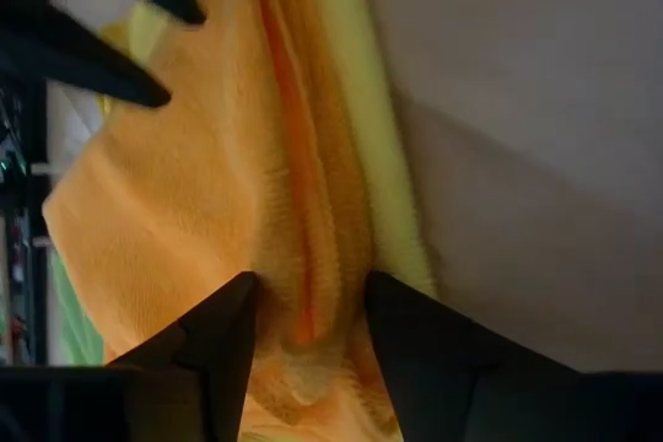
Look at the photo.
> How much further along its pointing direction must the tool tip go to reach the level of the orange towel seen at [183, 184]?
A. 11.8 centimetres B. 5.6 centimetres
B
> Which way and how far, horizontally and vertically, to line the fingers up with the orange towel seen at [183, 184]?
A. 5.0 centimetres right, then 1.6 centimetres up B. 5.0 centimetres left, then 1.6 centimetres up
B
